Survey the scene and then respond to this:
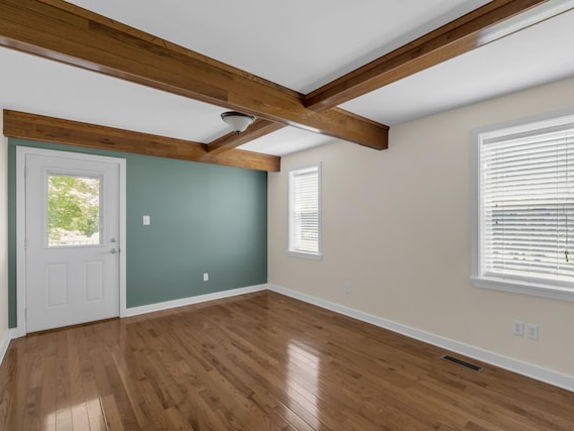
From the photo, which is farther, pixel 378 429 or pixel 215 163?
pixel 215 163

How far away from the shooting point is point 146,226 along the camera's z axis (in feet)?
14.5

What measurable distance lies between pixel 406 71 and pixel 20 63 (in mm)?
2769

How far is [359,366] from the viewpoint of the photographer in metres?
2.75

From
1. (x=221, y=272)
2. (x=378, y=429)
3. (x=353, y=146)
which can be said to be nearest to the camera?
(x=378, y=429)

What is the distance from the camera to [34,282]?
11.9ft

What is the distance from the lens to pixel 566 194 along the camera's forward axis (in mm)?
2436

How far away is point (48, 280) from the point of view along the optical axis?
3.71 meters

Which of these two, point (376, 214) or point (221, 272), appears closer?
point (376, 214)

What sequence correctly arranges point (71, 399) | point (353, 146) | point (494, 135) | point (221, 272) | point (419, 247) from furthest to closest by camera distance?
point (221, 272) → point (353, 146) → point (419, 247) → point (494, 135) → point (71, 399)

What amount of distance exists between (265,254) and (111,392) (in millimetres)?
3587

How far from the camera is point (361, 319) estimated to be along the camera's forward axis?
400 cm

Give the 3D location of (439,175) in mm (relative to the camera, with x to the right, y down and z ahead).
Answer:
(1624, -430, 3206)

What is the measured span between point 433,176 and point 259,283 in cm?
363

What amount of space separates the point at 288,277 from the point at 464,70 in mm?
3973

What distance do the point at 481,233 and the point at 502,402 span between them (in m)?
1.42

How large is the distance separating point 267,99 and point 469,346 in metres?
3.02

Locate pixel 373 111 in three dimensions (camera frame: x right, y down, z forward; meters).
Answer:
(0.92, -1.10, 3.21)

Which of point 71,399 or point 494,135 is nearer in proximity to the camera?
point 71,399

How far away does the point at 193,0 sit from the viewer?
5.30 ft

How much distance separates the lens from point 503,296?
274 cm

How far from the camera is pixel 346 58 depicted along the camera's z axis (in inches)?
85.4

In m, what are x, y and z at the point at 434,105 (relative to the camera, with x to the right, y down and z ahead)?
(1.46, -1.09, 2.99)
